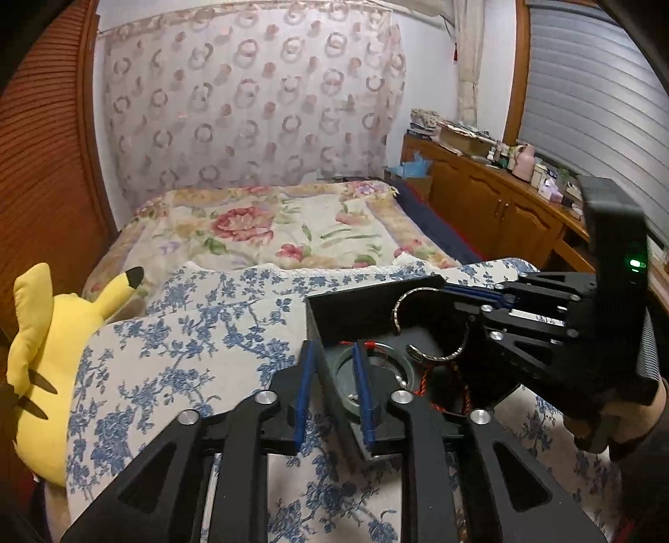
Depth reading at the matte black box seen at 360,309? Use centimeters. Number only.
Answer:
21.7
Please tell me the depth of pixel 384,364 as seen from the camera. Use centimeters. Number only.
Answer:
21.2
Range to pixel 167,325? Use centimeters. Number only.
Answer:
22.6
